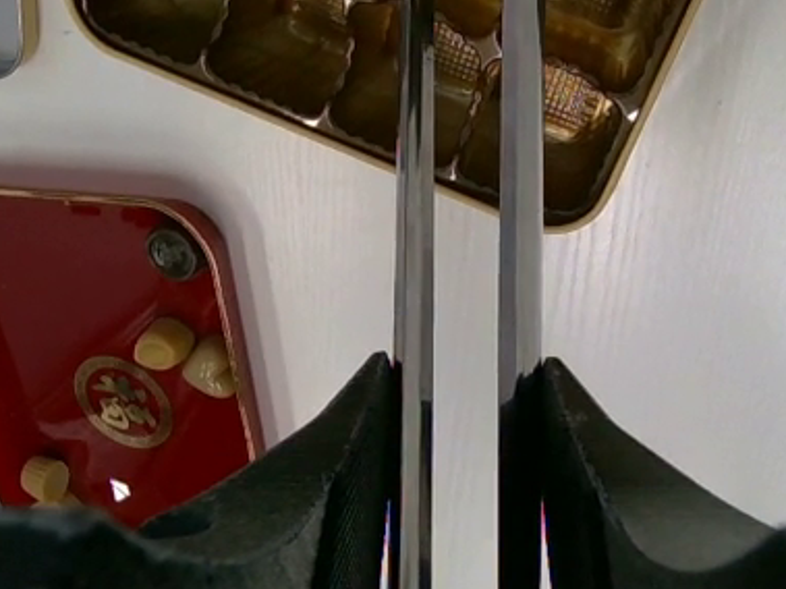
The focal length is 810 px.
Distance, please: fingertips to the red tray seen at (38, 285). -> The fingertips are 12.2 inches from the red tray.
